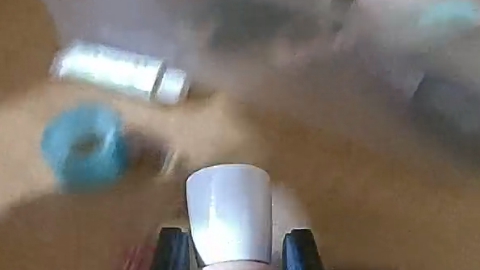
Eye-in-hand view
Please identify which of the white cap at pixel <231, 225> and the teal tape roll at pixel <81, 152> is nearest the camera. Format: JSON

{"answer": "white cap"}

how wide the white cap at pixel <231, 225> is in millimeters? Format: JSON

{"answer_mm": 20}

